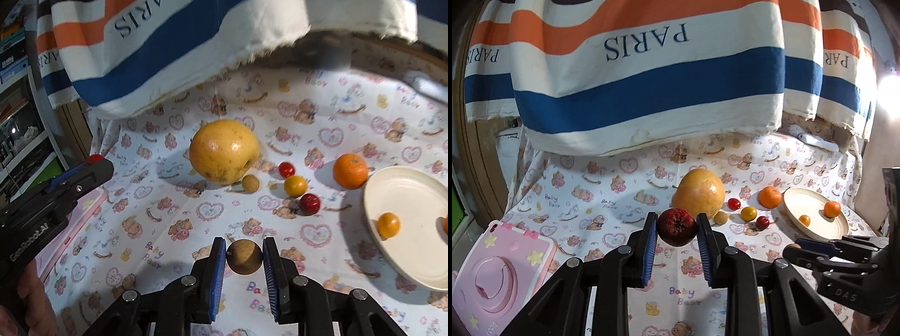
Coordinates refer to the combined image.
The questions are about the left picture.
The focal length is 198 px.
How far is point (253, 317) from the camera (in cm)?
14.5
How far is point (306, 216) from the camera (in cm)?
22.0
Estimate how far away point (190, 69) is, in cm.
19.6
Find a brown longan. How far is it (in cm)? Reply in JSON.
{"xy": [244, 257], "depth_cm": 11.6}
